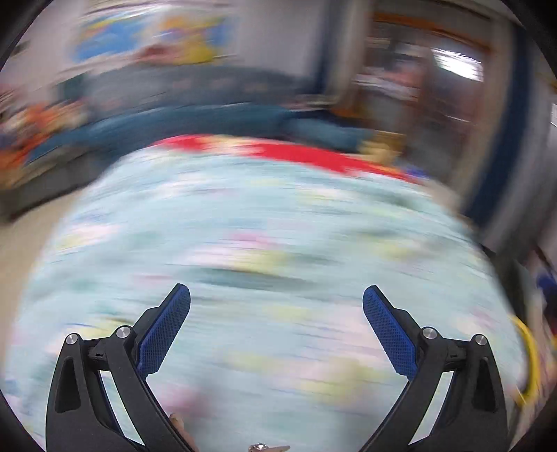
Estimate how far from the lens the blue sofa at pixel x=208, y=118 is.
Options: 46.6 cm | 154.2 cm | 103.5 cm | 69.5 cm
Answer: 154.2 cm
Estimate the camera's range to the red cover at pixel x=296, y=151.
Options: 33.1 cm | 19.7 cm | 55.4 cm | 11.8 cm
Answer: 55.4 cm
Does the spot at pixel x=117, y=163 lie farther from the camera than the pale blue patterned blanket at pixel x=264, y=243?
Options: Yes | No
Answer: Yes
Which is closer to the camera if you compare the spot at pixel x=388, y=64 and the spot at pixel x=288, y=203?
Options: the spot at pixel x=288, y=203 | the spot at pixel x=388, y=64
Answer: the spot at pixel x=288, y=203
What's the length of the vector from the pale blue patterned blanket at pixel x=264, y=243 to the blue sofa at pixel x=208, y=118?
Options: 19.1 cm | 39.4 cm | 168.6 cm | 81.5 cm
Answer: 168.6 cm
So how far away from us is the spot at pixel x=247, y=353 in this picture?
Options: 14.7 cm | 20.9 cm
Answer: 14.7 cm
